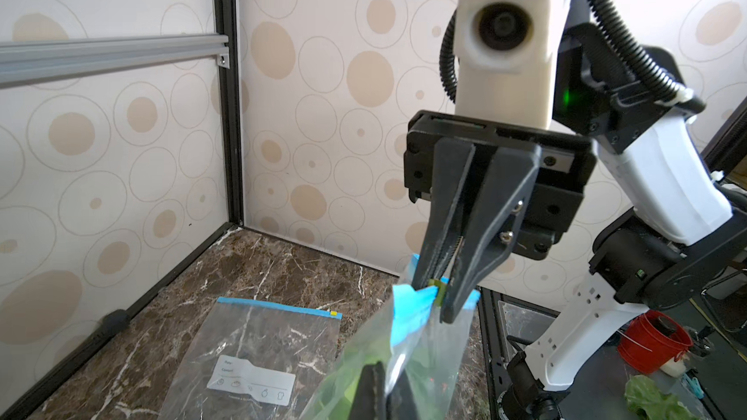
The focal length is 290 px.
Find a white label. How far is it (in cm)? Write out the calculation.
Pixel: (237, 377)
Edges: (213, 370), (291, 390)
Size in the image = √((291 - 213)² + (390 - 370)²) = 81 px
Actual size ≈ 13.7 cm
Distance from the camera = focal length · actual size / size in the image = 290 · 13.7 / 81 = 49.0 cm
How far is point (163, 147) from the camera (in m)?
0.577
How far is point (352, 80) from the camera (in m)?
0.639
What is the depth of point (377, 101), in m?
0.650
